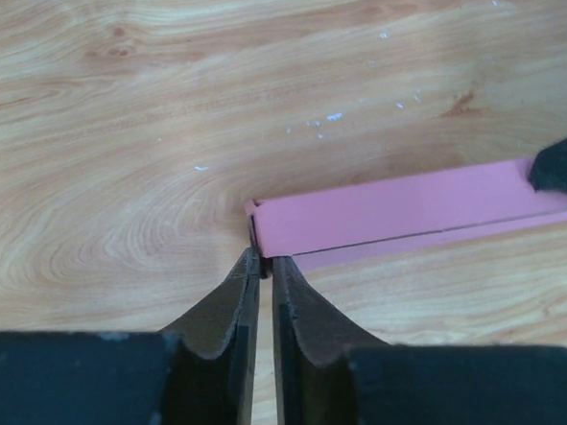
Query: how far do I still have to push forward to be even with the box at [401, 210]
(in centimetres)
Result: ~1.1 centimeters
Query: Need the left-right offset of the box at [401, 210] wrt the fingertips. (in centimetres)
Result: right: 4.8 centimeters
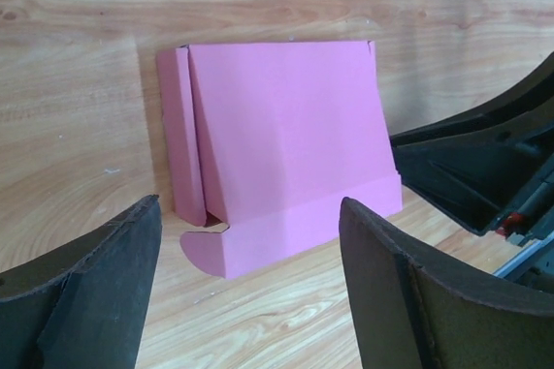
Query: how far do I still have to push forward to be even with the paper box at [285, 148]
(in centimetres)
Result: ~4.8 centimeters
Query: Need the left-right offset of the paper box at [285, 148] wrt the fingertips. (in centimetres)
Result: right: 1.7 centimeters
